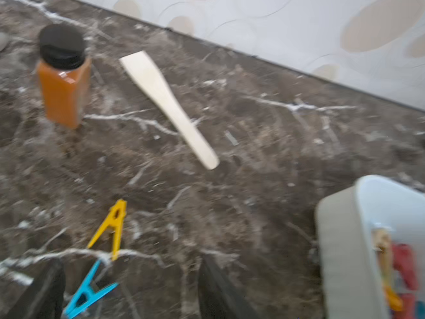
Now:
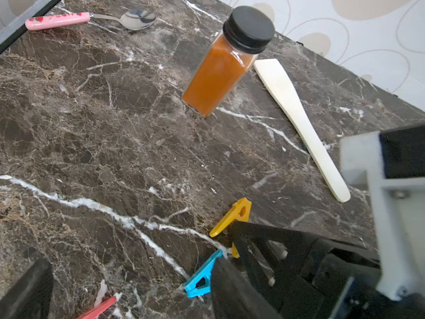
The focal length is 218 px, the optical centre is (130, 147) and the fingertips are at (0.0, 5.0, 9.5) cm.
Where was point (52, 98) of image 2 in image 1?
out of view
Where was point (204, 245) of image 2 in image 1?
[84, 259]
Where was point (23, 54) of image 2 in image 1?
out of view
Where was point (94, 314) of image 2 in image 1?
out of view
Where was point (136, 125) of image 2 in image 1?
out of view
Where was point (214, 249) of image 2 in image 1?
[94, 260]
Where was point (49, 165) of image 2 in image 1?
out of view
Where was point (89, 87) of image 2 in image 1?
out of view
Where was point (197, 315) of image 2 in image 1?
out of view
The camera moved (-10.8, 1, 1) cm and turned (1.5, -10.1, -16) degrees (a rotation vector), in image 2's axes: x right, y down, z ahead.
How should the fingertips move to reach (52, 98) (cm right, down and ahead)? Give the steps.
In image 1: out of view, so can't triangulate
Depth by eye ≈ 24.9 cm
Right of the camera ≈ -8.9 cm
Down from the camera ≈ -5.2 cm
From the fingertips = (right, down, depth) - fingertips = (-8.9, -5.2, 24.9) - (0.0, 5.0, 9.5) = (-8.9, -10.2, 15.4) cm
Between the fingers? no
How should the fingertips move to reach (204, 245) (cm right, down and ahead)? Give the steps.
In image 1: (84, 259)
Lens distortion: small
Without the rotation = (84, 259) rotated by (-1.5, 10.1, 16) degrees = (93, 251)
Parallax in x = 93 - 204 = -111 px
Pixels from centre = 93 - 130 = -37 px
Depth = (focal length × move right - pixels from centre × move ahead) / parallax = (218 × (-10.8) - (-37) × 1) / (-111) = (-2354.4 - (-37)) / (-111) = -2317.4 / (-111) = 20.9 cm
Right of the camera ≈ 7.1 cm
Down from the camera ≈ 8.8 cm
From the fingertips = (right, down, depth) - fingertips = (7.1, 8.8, 20.9) - (0.0, 5.0, 9.5) = (7.1, 3.8, 11.4) cm
Between the fingers? no
